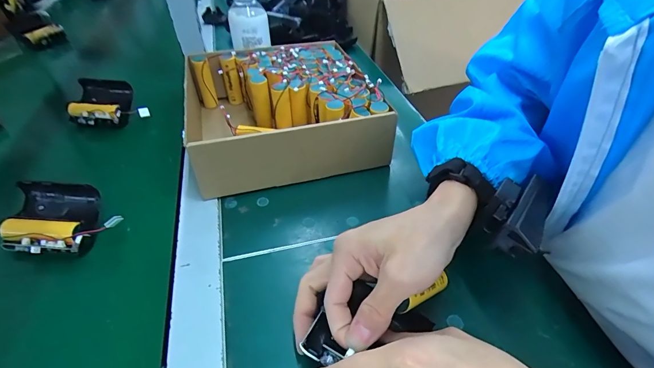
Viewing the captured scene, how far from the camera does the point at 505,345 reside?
0.870 feet

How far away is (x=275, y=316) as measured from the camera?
28.4cm

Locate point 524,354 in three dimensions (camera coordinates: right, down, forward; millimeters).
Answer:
(154, 133, 260)

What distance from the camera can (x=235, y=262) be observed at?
12.73 inches

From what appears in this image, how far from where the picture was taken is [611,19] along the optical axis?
0.187 meters

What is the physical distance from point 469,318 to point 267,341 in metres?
0.166

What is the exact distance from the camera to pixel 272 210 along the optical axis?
0.375 metres

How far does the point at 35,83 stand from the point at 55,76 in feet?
0.224

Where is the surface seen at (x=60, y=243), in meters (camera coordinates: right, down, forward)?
(-0.245, 0.055, 0.319)

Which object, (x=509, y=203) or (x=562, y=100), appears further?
(x=562, y=100)

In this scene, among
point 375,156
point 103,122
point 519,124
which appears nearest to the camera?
point 519,124

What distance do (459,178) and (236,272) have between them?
21.2cm

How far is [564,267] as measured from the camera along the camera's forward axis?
0.914 ft

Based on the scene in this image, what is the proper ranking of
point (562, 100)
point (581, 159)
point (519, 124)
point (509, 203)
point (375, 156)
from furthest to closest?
point (375, 156)
point (519, 124)
point (562, 100)
point (509, 203)
point (581, 159)

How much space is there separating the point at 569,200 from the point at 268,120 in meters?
0.368

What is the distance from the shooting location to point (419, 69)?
65.7cm

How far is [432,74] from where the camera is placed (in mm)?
670

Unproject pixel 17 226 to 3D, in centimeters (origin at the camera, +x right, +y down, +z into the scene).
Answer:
(-29.5, 4.0, 33.2)

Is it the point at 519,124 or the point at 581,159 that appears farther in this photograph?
the point at 519,124

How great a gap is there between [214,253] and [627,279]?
0.323m

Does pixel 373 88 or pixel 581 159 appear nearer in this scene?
pixel 581 159

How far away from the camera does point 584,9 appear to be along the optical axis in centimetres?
24.4

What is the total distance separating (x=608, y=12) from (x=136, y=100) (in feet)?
1.780
